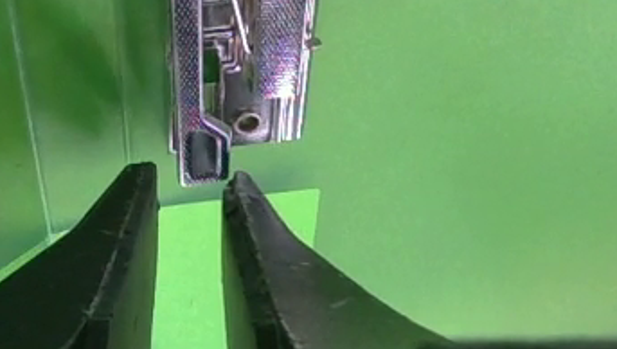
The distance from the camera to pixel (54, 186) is 15cm.
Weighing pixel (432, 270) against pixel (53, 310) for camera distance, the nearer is pixel (53, 310).
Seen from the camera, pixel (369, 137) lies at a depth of 19cm.
